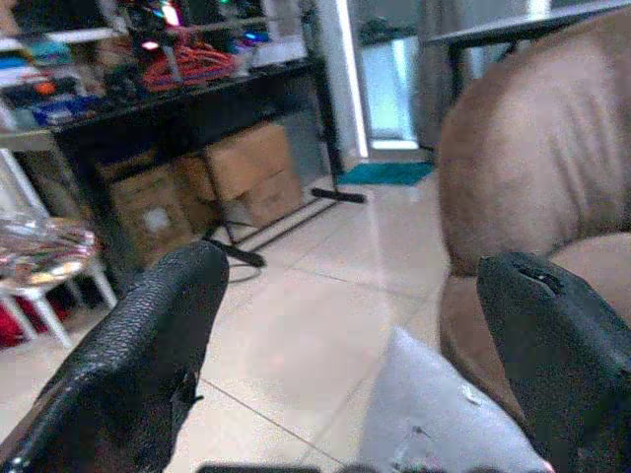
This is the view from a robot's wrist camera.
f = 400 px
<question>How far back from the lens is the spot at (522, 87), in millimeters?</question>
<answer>648</answer>
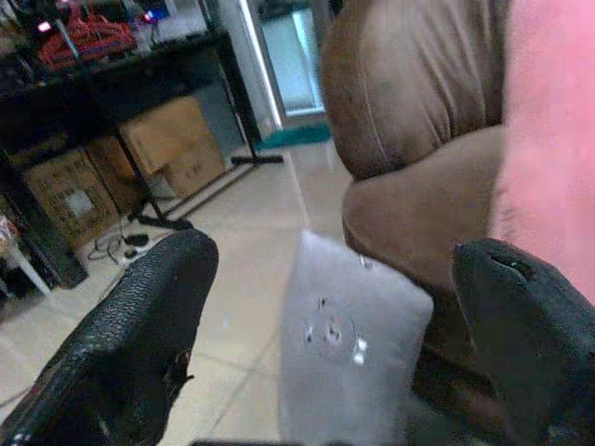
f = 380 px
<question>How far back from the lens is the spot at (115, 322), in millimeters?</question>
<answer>61</answer>
